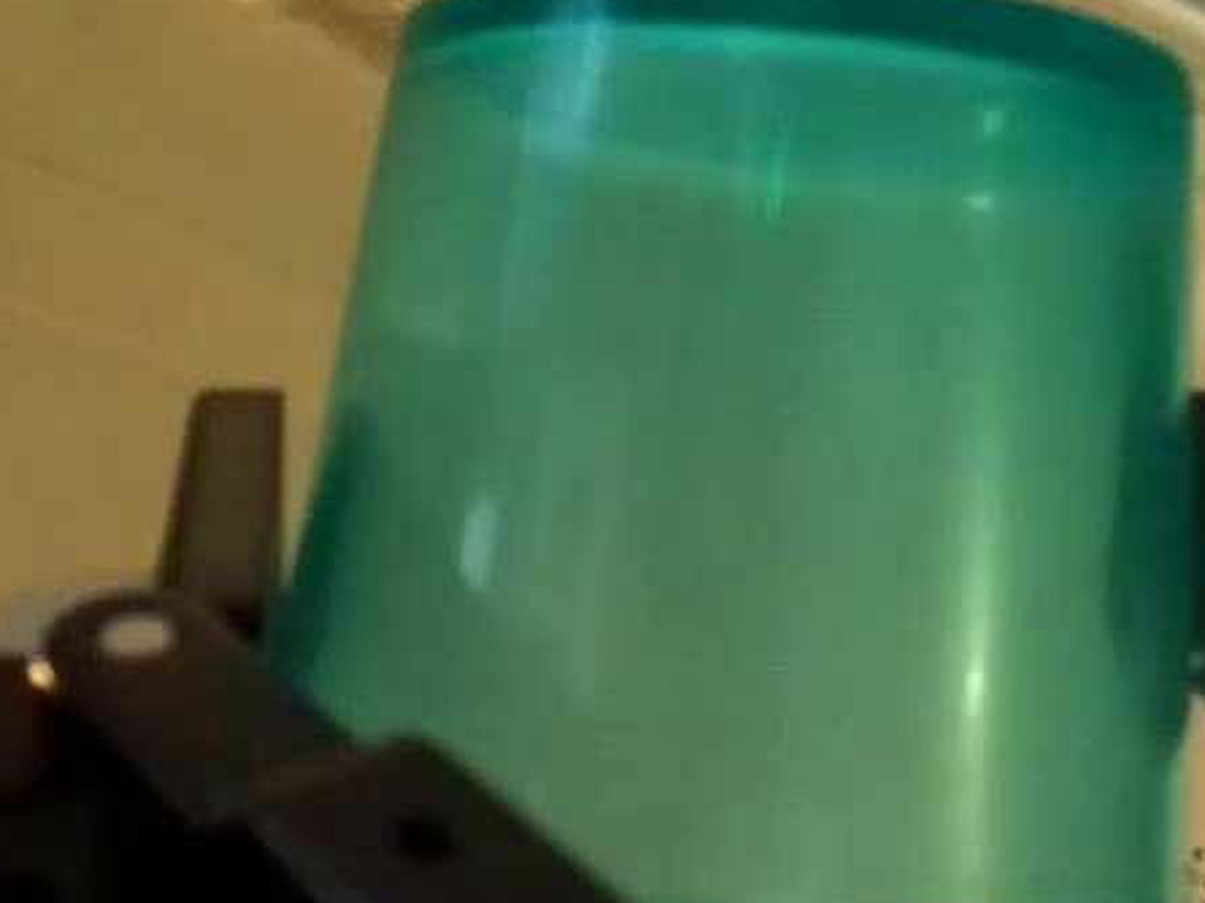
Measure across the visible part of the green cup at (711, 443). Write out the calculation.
Physical span ≈ 6.7 cm
Edges: (329, 436), (1190, 454)
Span in pixels = √((1190 - 329)² + (454 - 436)²) = 861 px
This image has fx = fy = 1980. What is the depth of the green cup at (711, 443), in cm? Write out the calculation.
Depth = focal length · physical span / span in pixels = 1980 · 6.7 / 861 = 15.4 cm
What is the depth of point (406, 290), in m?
0.163
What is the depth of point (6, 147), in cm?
40.7
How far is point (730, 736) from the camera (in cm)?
14.0
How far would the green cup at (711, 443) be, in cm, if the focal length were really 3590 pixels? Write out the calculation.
Depth = focal length · physical span / span in pixels = 3590 · 6.7 / 861 = 27.9 cm
